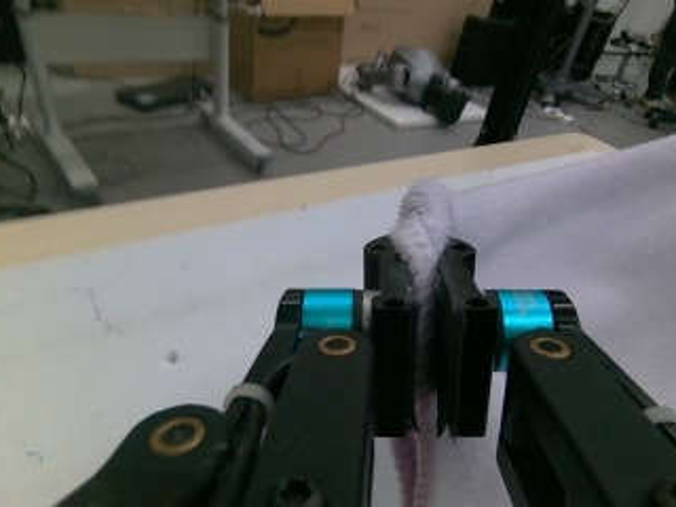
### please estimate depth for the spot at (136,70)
approximately 2.15 meters

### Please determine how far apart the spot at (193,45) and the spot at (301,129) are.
approximately 0.55 meters

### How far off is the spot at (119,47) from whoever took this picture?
approximately 1.56 meters

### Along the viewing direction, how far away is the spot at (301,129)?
approximately 2.06 meters

